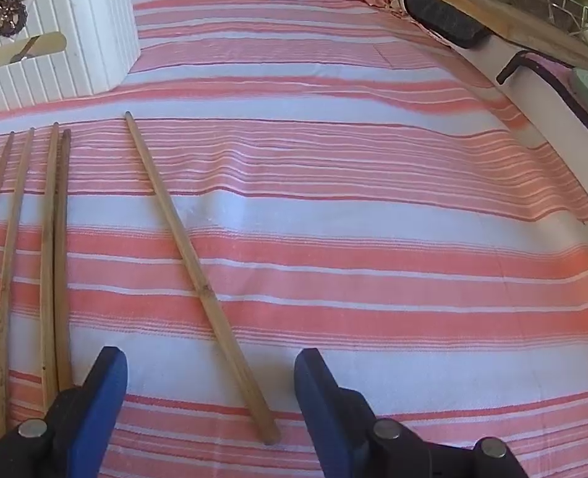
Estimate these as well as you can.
I'd like to know which is nearer the camera: point (287, 22) or point (323, 318).
=> Point (323, 318)
Given point (493, 250) and point (464, 311), return the one closer to the camera.
=> Point (464, 311)
hey which is further back, point (138, 80) or the chopsticks at pixel (57, 258)
=> Point (138, 80)
How far is point (264, 104) from me, looking through this camera?
=> 26 centimetres
What is the distance between the camera and point (28, 78)?
=> 25 centimetres
What distance separates the chopsticks at pixel (57, 258) from point (264, 104)?
=> 18 centimetres
How far is point (287, 22) to point (138, 80)?
=> 24 centimetres
